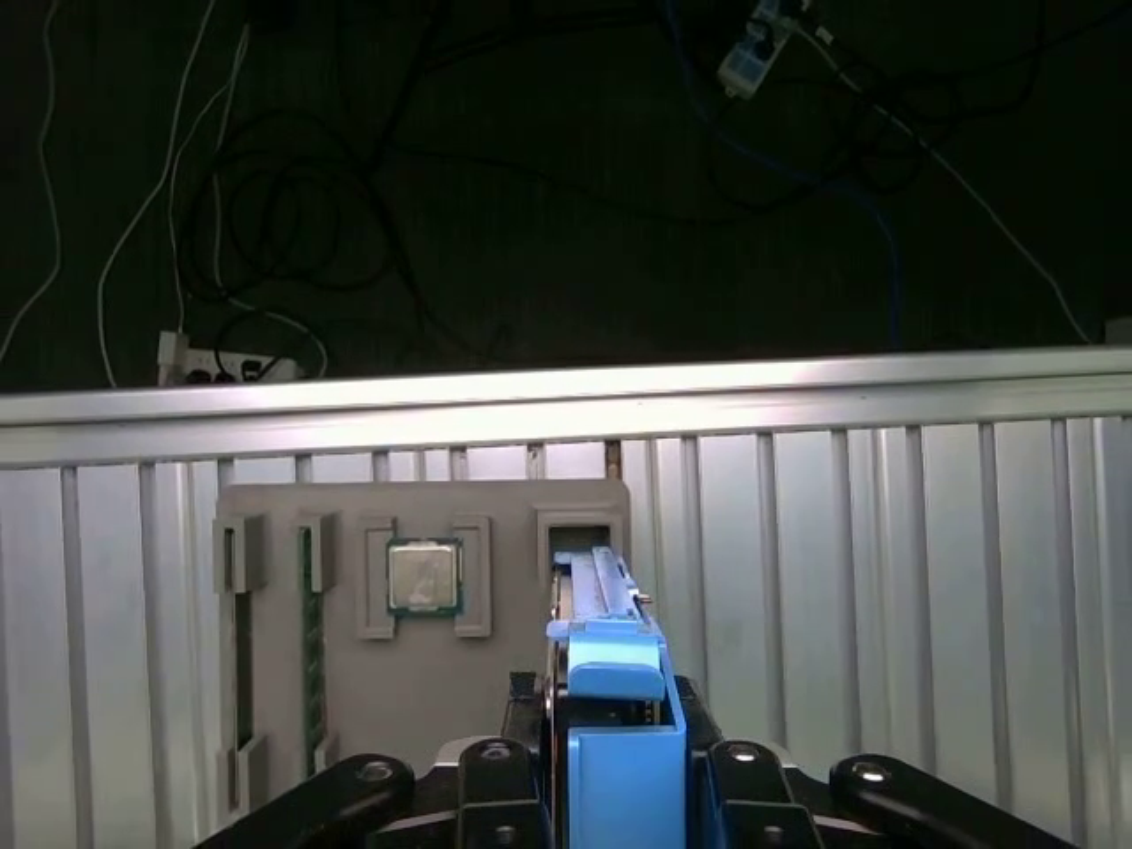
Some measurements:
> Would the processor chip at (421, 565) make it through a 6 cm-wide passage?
yep
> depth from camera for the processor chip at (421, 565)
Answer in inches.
roughly 13.4 in
